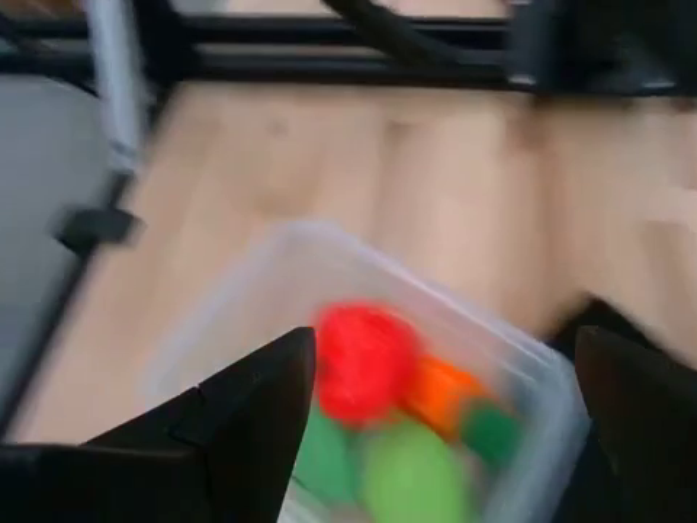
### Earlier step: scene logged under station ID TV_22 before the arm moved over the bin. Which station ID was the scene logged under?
The scene was logged under station ID TV_22.

### How far forward, along the gripper's axis, is the orange carrot near x=442, y=391 from the tips of the jaws (cm)? Leave out the unit.
10.2

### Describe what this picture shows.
A blurry wrist-camera view of black gripper fingers over a clear bin holding red, orange and green items, with a black frame behind it.

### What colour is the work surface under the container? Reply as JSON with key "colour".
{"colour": "light brown"}

### Is the robot's tool lined up with the orange carrot near x=442, y=391, allowing 4.1 cm of error? Yes or no?
no

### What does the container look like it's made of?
Translucent plastic

